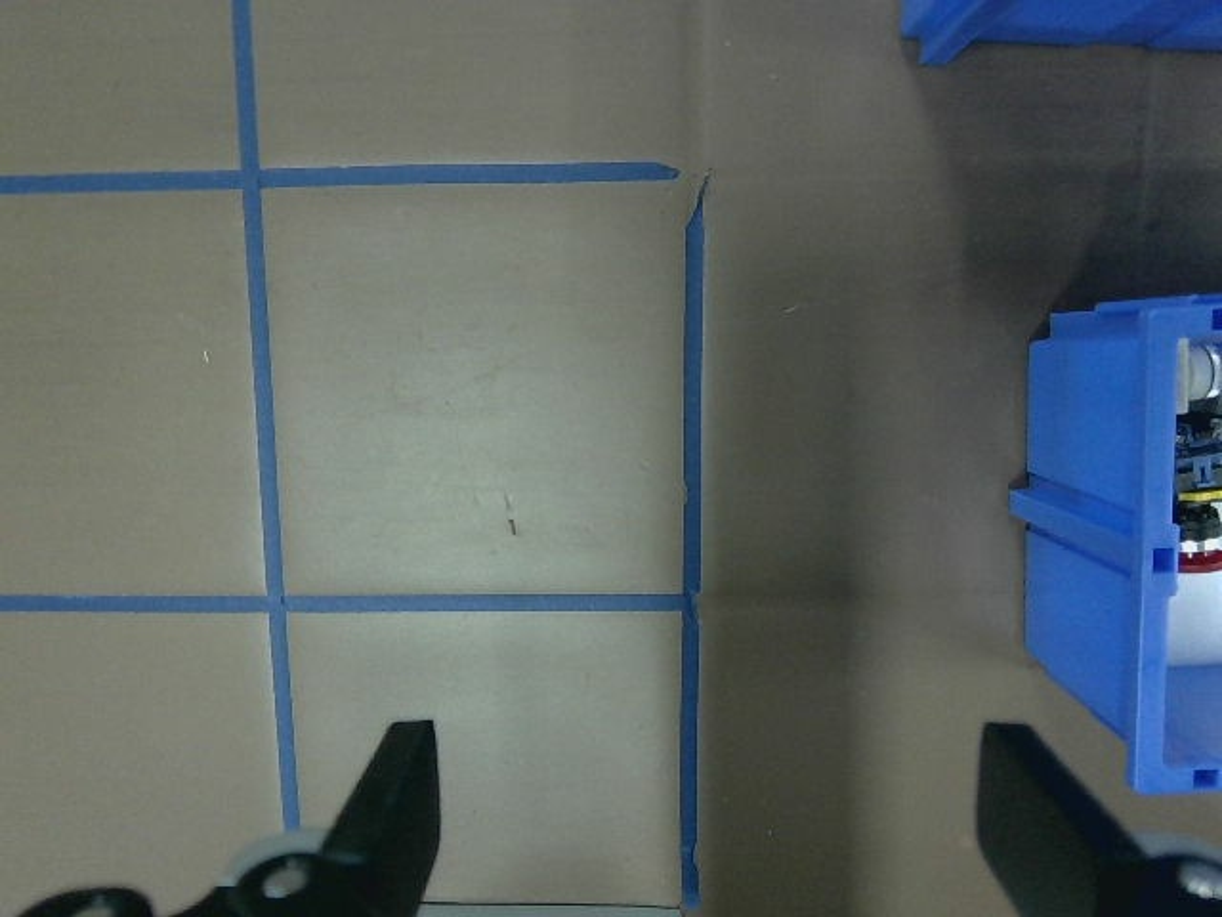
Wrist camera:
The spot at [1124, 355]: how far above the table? 10.6 cm.
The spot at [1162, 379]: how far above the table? 13.4 cm.
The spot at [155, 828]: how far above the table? 0.0 cm.
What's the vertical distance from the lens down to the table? 48.8 cm.
